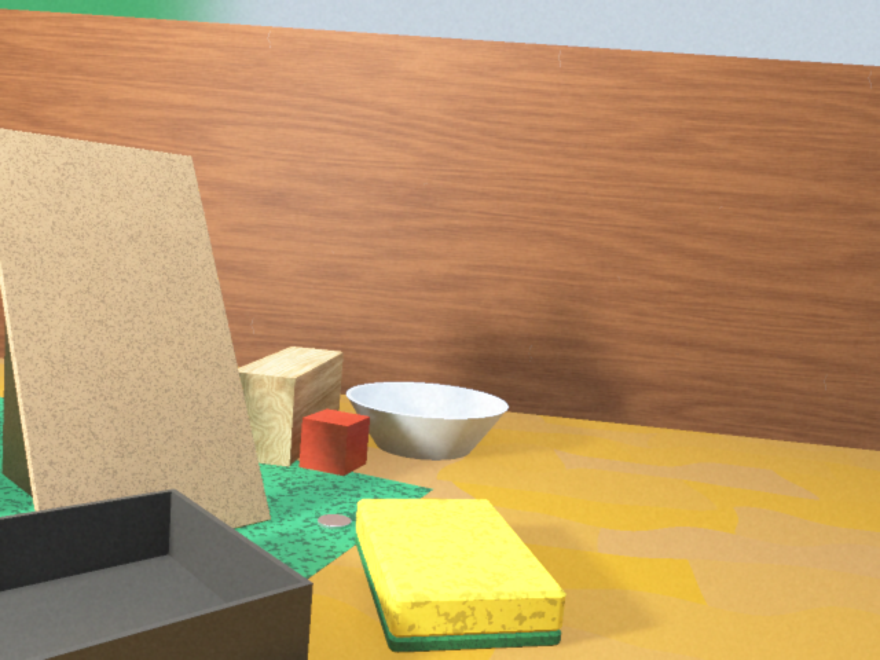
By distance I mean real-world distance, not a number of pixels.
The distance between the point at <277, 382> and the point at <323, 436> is 4.9 cm.
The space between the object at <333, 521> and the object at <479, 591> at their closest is 1.8 cm.
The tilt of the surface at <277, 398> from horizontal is 90°.
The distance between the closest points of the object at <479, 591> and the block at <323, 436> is 11.1 cm.
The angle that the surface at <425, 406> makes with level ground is 56°.
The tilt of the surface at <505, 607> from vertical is 0°.
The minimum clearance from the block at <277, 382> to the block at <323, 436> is 0.6 cm.
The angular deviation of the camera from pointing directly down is 83°.
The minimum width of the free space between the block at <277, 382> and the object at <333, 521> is 9.8 cm.
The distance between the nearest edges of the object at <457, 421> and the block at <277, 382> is 1.7 cm.
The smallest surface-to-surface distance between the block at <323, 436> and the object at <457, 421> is 0.9 cm.
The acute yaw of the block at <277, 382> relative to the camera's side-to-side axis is 83°.
